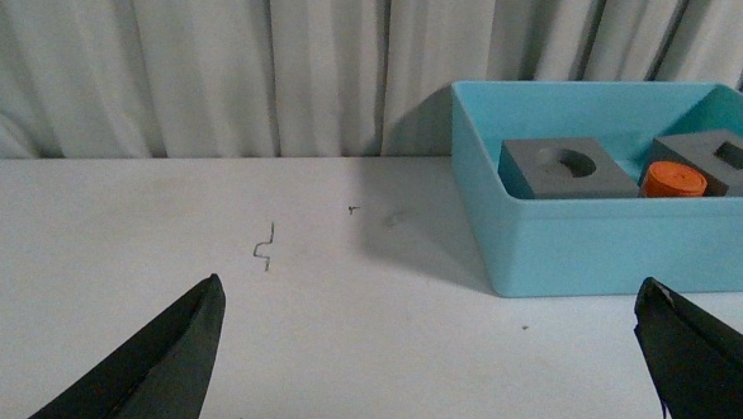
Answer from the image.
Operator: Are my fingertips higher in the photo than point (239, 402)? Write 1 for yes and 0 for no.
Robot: 1.
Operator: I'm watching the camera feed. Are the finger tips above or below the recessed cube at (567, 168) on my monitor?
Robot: Below.
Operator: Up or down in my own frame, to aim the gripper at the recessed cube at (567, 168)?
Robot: Down.
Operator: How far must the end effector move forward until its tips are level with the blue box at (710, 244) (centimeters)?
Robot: Approximately 23.5 cm.
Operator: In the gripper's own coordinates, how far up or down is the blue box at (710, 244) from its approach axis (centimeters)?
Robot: 17.2 cm down.
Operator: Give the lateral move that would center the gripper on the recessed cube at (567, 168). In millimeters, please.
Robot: 164 mm right.
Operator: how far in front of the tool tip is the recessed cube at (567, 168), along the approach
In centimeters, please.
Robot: Approximately 31.6 cm.
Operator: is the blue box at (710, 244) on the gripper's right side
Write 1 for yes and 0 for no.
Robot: 1
